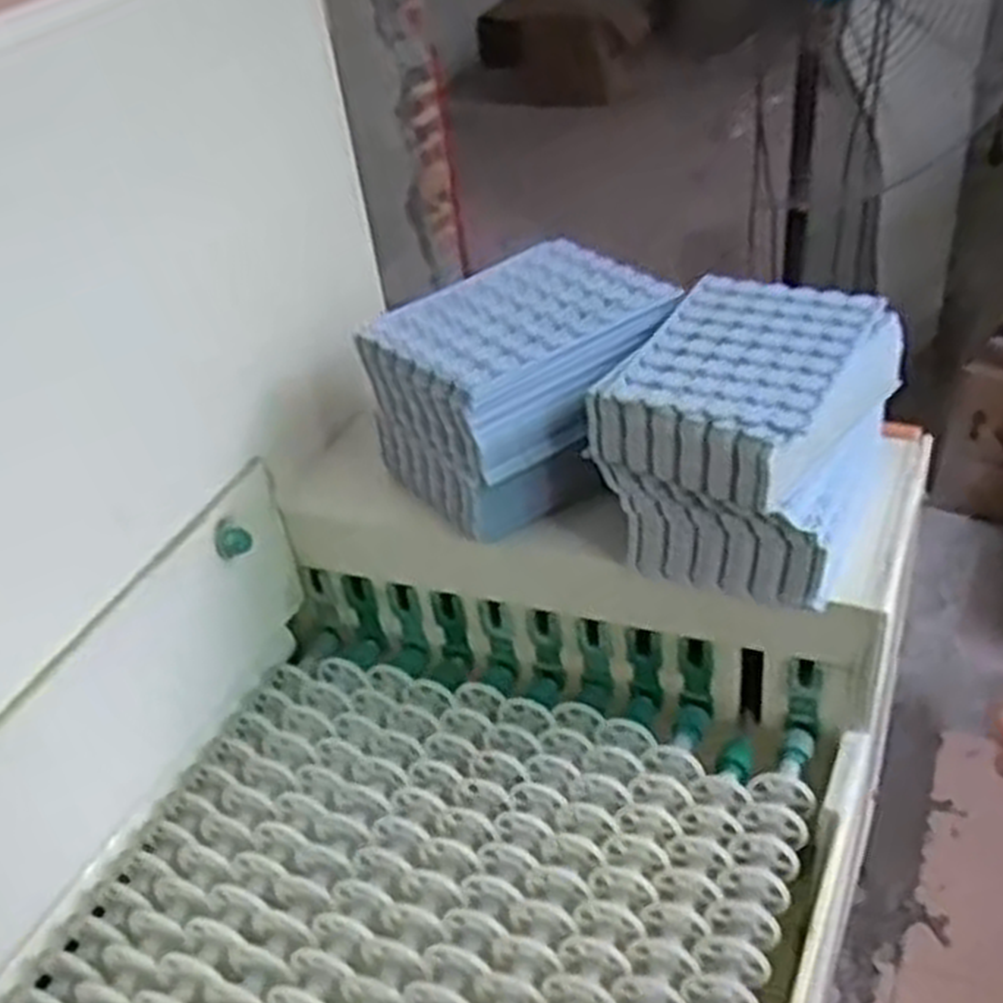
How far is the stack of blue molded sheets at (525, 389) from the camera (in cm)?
71.2
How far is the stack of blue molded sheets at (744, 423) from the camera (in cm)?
67.1
